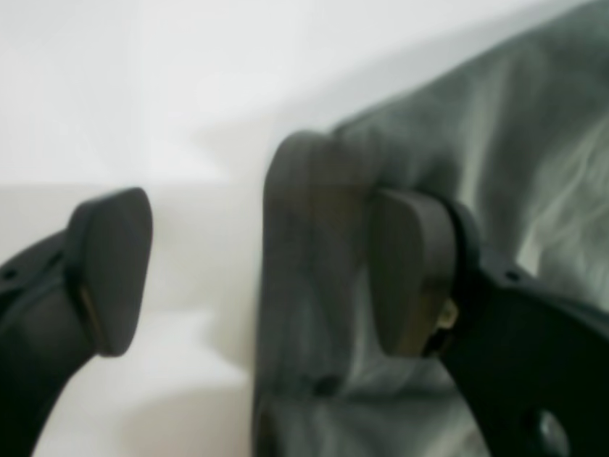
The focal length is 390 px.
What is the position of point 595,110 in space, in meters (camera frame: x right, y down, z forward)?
(0.090, -0.037, 0.132)

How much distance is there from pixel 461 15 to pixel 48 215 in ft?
0.439

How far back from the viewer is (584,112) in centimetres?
13.1

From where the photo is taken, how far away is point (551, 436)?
0.066 meters

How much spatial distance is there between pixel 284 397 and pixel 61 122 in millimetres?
104

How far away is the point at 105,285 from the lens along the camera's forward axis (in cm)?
7.8

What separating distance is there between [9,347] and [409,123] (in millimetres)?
105

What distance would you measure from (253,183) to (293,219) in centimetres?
1.8

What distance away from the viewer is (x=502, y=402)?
2.90 inches

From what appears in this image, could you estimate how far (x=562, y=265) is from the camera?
0.145m

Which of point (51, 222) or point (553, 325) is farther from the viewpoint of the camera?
point (51, 222)

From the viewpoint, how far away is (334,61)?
117mm

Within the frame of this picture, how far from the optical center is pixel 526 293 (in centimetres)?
6.9

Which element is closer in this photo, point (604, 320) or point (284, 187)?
point (604, 320)

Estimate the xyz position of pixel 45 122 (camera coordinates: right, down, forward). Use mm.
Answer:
(-69, -28, 99)

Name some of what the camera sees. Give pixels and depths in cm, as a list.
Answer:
- t-shirt (595, 153): 13.7 cm

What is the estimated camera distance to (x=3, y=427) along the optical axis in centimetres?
5.9
